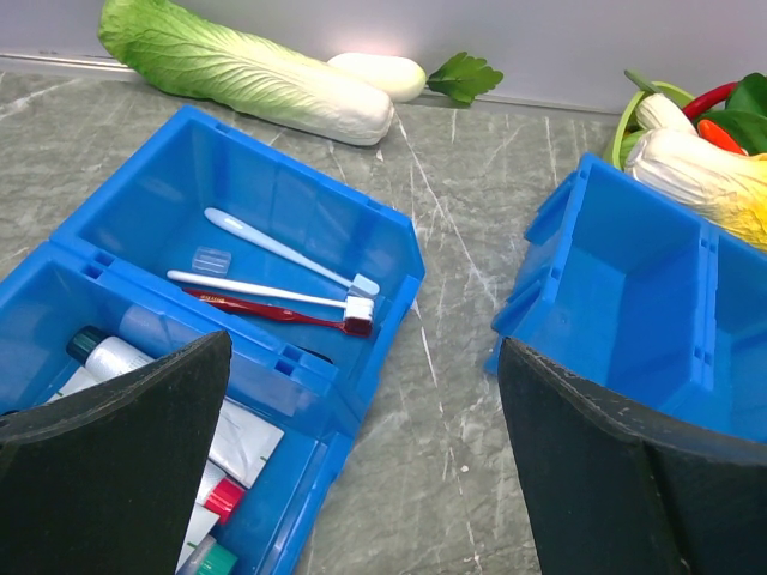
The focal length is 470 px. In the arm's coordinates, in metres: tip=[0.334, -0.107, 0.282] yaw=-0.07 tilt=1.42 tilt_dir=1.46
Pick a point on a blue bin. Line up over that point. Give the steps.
Blue bin: pixel (100, 270)
Spot straight below the gripper: (282, 477)
Gap right in the picture ≈ -0.137 m
Gap up in the picture ≈ 0.099 m
Picture right, in the arm's axes = (cos(yaw), sin(yaw)) = (cos(-0.07), sin(-0.07)) = (0.998, -0.070)
Picture up, in the arm's axes = (-sin(yaw), cos(yaw)) = (0.070, 0.998)
Move = gap right × picture right + gap up × picture up = -0.137 × (0.998, -0.070) + 0.099 × (0.070, 0.998) = (-0.130, 0.108) m
Target = tip + move = (0.334, -0.107) + (-0.130, 0.108) = (0.204, 0.001) m
Length of the move = √((-0.130)² + 0.108²) = 0.169 m
Already lined up (within 0.02 m)? 0.169 ≥ 0.02, so no
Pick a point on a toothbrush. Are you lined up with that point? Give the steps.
Toothbrush: pixel (361, 286)
Spot straight below the gripper: (282, 477)
Gap right in the picture ≈ 0.051 m
Gap up in the picture ≈ 0.168 m
Picture right, in the arm's axes = (cos(yaw), sin(yaw)) = (cos(-0.07), sin(-0.07)) = (0.998, -0.070)
Picture up, in the arm's axes = (-sin(yaw), cos(yaw)) = (0.070, 0.998)
Move = gap right × picture right + gap up × picture up = 0.051 × (0.998, -0.070) + 0.168 × (0.070, 0.998) = (0.063, 0.164) m
Target = tip + move = (0.334, -0.107) + (0.063, 0.164) = (0.397, 0.057) m
Length of the move = √(0.063² + 0.164²) = 0.176 m
Lined up (within 0.02 m)? 0.176 ≥ 0.02, so no
